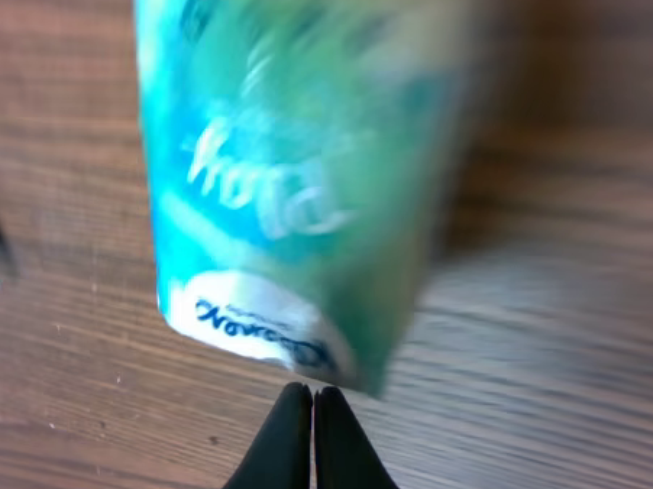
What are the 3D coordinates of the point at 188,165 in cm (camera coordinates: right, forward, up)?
(-2.2, 7.4, 1.3)

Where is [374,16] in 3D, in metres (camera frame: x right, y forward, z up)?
(0.006, 0.062, 0.030)

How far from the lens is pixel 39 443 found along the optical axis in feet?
0.642

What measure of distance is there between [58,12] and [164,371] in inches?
4.06

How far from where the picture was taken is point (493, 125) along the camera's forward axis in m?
0.086

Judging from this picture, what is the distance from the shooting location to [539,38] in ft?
0.254

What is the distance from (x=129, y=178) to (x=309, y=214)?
6.5 cm

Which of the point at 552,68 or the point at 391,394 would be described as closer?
the point at 552,68

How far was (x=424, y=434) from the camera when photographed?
127 mm

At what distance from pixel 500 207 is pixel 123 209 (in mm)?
92

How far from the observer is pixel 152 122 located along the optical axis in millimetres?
76

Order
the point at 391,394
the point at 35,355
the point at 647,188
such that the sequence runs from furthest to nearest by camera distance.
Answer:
the point at 35,355, the point at 391,394, the point at 647,188

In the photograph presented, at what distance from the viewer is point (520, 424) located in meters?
0.116

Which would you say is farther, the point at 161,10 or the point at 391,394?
the point at 391,394

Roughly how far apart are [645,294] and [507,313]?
0.026 metres

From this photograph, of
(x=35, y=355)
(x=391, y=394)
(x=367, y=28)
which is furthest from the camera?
(x=35, y=355)

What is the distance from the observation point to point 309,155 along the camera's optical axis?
0.068 m

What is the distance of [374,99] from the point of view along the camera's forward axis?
66 mm

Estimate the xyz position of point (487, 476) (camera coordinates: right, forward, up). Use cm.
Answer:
(4.3, 12.8, -6.3)

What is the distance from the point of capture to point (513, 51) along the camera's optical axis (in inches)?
3.13

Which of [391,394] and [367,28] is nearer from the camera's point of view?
[367,28]

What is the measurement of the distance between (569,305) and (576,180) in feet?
0.090

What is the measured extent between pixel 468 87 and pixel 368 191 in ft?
0.099
